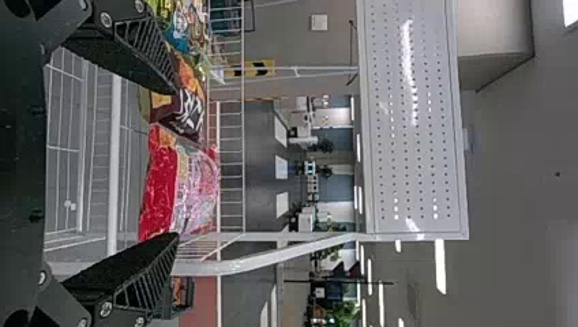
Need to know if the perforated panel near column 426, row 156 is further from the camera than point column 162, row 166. Yes.
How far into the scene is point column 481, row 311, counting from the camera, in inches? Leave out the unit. 110.8
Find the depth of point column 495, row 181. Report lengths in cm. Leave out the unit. 257.1
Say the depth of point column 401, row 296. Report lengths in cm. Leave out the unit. 536.1
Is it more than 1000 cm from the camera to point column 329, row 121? No.
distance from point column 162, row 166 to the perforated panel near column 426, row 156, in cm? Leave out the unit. 45.7
